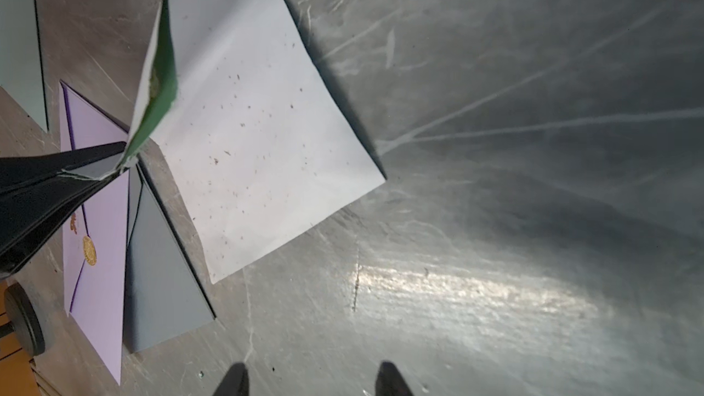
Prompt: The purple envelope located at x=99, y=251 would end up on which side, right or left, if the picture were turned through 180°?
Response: Right.

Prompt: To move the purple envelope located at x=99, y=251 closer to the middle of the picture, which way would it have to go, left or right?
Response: Right.

